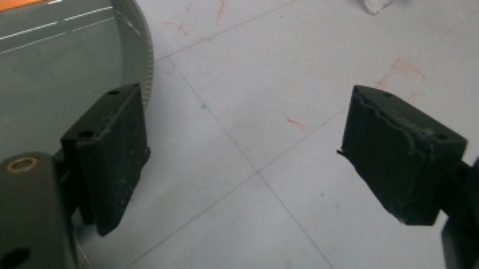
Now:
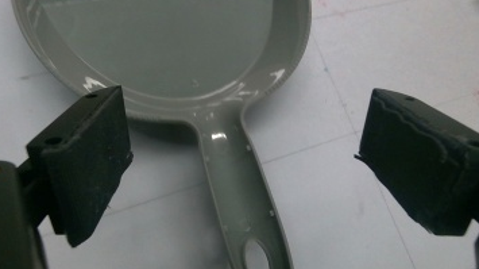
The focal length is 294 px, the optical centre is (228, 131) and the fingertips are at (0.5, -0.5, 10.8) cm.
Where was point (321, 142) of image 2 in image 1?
[217, 200]
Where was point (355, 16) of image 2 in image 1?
[225, 38]
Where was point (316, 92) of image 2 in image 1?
[197, 137]
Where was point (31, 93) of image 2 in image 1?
out of view
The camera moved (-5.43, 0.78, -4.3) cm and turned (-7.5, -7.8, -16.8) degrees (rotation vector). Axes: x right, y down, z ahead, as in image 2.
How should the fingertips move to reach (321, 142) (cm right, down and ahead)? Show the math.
In image 1: (217, 200)
Lens distortion: small
Without the rotation = (217, 200) rotated by (7.5, 7.8, 16.8) degrees = (243, 161)
Shift in x = 243 - 321 = -78 px
Pixels from centre = 243 - 228 = 15 px
Depth = (focal length * move right - pixels from centre * move ahead) / shift = (294 * (-5.43) - 15 * (-4.3)) / (-78) = (-1596.42 - (-64.5)) / (-78) = -1531.92 / (-78) = 19.6 cm
Right of the camera = (x - centre x) * depth / focal length = (321 - 228) * 19.6 / 294 = 6.2 cm
Down from the camera = (y - centre y) * depth / focal length = (142 - 131) * 19.6 / 294 = 0.7 cm
Offset = (right, down, depth) - fingertips = (6.2, 0.7, 19.6) - (0.5, -0.5, 10.8) = (5.7, 1.2, 8.8) cm
Would the fingertips close on that exact spot? no
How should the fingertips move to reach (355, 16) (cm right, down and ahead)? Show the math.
In image 1: (225, 38)
Lens distortion: small
Without the rotation = (225, 38) rotated by (7.5, 7.8, 16.8) degrees = (300, 2)
Shift in x = 300 - 355 = -55 px
Pixels from centre = 300 - 228 = 72 px
Depth = (focal length * move right - pixels from centre * move ahead) / shift = (294 * (-5.43) - 72 * (-4.3)) / (-55) = (-1596.42 - (-309.6)) / (-55) = -1286.82 / (-55) = 23.4 cm
Right of the camera = (x - centre x) * depth / focal length = (355 - 228) * 23.4 / 294 = 10.1 cm
Down from the camera = (y - centre y) * depth / focal length = (16 - 131) * 23.4 / 294 = -9.2 cm
Offset = (right, down, depth) - fingertips = (10.1, -9.2, 23.4) - (0.5, -0.5, 10.8) = (9.6, -8.7, 12.6) cm
Would the fingertips close on that exact spot? no
